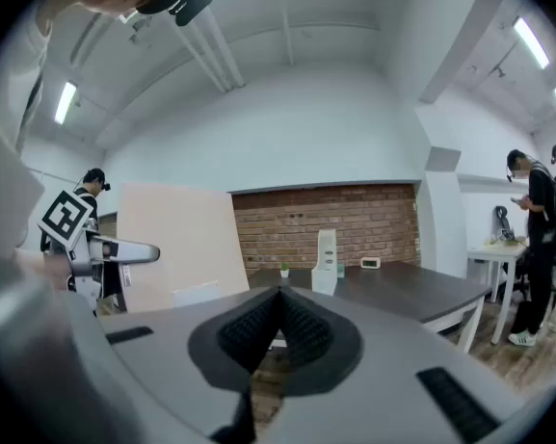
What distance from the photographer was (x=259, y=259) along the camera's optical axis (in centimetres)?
122.2

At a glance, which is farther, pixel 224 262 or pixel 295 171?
pixel 295 171

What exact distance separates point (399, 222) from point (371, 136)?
78.2 centimetres

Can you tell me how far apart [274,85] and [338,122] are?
87.1 centimetres

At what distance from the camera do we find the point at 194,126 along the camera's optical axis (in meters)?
1.365

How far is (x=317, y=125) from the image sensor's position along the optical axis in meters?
1.081

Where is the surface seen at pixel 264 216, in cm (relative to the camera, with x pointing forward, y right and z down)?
(124.9, -11.7, -4.9)

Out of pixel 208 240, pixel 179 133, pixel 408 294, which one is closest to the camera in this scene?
pixel 208 240

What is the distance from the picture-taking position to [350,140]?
1018 mm

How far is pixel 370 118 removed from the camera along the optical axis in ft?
3.255

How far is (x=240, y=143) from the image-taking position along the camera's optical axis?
1.208 metres

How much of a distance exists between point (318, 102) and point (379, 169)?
0.844m

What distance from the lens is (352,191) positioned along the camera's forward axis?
3.674ft

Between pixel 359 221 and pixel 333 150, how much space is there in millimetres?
611

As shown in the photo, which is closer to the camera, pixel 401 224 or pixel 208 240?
pixel 208 240

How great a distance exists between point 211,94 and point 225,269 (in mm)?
2151

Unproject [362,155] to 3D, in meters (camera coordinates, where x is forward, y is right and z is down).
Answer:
(0.990, 0.678, -0.529)

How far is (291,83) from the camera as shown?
1176 millimetres

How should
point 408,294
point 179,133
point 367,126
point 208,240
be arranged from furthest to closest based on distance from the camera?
point 179,133
point 367,126
point 408,294
point 208,240

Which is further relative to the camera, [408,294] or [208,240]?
[408,294]

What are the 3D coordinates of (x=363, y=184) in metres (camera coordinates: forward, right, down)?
(1.103, 0.733, -0.317)

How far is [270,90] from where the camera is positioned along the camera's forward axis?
1.214m

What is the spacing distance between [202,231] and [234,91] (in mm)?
1901
